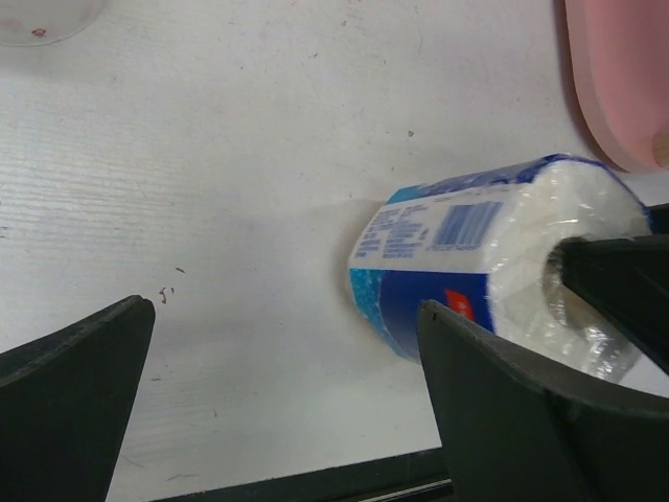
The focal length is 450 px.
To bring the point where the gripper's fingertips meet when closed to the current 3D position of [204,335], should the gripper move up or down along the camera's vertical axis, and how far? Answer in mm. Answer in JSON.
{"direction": "down", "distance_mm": 28}

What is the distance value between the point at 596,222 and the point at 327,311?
15.1 centimetres

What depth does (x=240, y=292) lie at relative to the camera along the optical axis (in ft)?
0.844

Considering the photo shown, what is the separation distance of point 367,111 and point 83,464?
0.265m

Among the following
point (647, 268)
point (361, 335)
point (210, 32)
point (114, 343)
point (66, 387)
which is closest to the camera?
point (66, 387)

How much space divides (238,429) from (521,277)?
17.1 cm

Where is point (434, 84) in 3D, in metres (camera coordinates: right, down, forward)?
(0.072, -0.122, 0.338)

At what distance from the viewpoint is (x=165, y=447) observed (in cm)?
23.2

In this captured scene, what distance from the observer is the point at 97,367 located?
0.348 feet

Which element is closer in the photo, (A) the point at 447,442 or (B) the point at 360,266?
(A) the point at 447,442

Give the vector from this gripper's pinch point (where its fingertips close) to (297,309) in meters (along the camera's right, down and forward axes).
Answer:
(-0.006, 0.017, 0.126)

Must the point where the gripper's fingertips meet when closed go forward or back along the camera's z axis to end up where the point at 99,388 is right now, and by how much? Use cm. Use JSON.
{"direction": "back", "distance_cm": 4.1}

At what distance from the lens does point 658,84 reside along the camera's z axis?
43.4 centimetres

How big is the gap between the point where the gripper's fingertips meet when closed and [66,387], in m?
0.070

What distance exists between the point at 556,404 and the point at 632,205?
0.173 m

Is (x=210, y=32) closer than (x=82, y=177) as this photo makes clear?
No

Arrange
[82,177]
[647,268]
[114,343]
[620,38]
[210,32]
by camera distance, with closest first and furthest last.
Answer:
[114,343], [647,268], [82,177], [210,32], [620,38]

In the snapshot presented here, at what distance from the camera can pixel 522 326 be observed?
184 millimetres

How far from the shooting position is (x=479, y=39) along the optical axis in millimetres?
364

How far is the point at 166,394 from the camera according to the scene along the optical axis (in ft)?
0.768

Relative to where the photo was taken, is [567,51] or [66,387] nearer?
[66,387]

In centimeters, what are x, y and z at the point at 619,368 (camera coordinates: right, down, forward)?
(12.2, 5.1, 20.3)

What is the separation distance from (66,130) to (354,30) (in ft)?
0.634

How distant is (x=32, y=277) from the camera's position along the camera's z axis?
205 mm

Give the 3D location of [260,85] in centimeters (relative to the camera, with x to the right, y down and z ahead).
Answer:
(-4.5, -10.0, 27.0)

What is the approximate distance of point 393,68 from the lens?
32.0 centimetres
